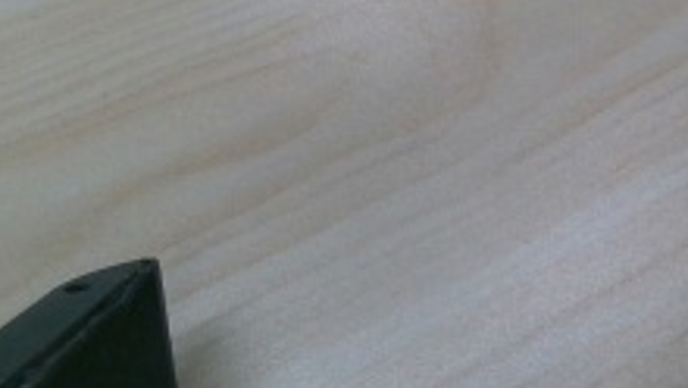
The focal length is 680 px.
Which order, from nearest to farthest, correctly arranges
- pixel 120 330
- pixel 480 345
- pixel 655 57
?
pixel 120 330 → pixel 480 345 → pixel 655 57

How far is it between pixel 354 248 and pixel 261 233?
15 mm

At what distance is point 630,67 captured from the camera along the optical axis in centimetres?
11.9

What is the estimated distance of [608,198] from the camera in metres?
0.10

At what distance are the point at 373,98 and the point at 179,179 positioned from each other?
0.04 meters

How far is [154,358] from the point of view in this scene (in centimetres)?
7.9

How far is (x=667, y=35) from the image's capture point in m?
0.12

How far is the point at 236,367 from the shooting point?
0.10 m

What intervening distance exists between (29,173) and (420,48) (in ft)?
0.23

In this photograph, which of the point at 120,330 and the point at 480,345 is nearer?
the point at 120,330

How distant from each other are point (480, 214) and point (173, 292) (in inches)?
1.92

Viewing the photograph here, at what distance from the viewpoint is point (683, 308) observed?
0.09 meters

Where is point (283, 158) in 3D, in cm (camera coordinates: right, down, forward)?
(-1.0, -0.6, 11.6)

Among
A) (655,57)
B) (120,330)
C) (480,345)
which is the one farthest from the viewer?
(655,57)

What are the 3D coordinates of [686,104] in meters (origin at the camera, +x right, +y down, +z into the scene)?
(0.060, -0.016, 0.113)

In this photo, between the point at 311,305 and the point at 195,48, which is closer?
the point at 311,305

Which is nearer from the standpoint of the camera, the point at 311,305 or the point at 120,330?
the point at 120,330

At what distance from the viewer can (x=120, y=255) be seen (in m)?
0.11

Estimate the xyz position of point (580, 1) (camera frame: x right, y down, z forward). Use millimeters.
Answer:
(46, -37, 128)

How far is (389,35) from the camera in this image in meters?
0.13

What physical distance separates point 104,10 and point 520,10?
0.261 ft

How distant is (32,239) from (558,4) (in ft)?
0.33

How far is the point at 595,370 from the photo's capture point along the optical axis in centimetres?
9.1
